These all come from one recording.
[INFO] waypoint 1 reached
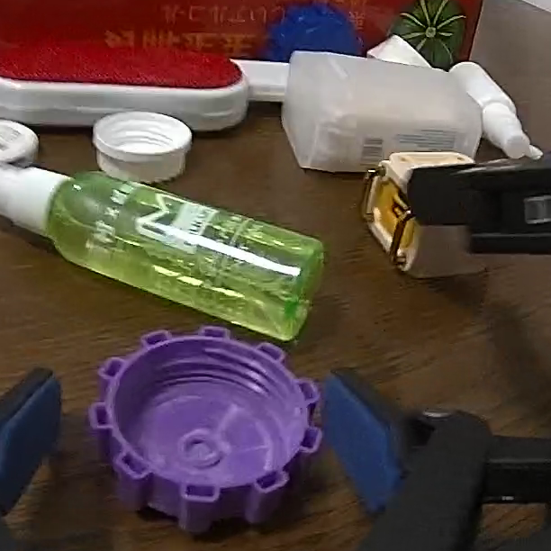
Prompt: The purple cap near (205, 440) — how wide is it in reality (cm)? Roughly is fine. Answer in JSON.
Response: {"answer_cm": 5}

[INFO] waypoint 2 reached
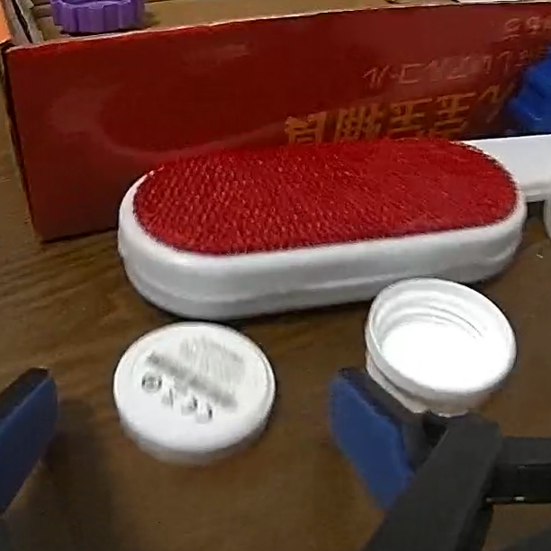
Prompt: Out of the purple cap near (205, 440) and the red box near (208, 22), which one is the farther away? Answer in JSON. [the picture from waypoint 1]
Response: {"answer": "red box"}

